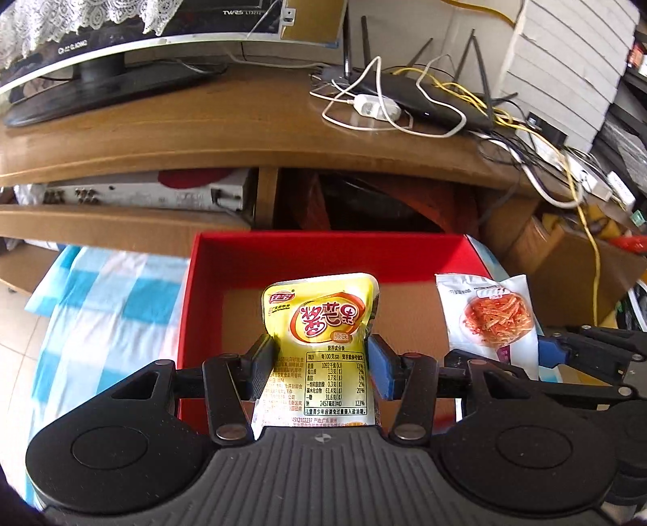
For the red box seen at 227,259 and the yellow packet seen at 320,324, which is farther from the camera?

The red box, I'd say.

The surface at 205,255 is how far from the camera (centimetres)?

I'd estimate 25.7 centimetres.

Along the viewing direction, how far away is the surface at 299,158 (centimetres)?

Around 25.6 centimetres.

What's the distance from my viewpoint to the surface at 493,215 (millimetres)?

It's about 489 millimetres away.

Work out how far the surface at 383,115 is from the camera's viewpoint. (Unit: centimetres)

About 33.7 centimetres from the camera.

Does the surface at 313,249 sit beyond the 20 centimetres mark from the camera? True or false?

True

